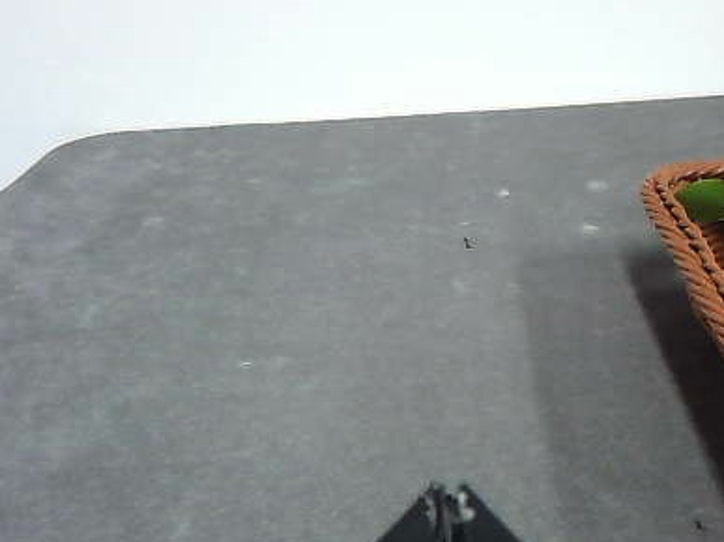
The point at (410, 210) has a depth from the camera of 55.9 cm.
In this photo, of the point at (706, 367) and the point at (577, 105), the more distant one is the point at (577, 105).
The distance from the camera to the point at (311, 494) comes out to 31.8 cm.
The point at (382, 285) has a depth from the camera of 46.5 cm.
Seen from the camera, the point at (524, 432) lies at a depth of 33.7 cm.
Measured from the camera, the point at (457, 79) is 73.7 cm away.
The distance of the point at (311, 494) from the point at (410, 210) is about 27.5 cm.
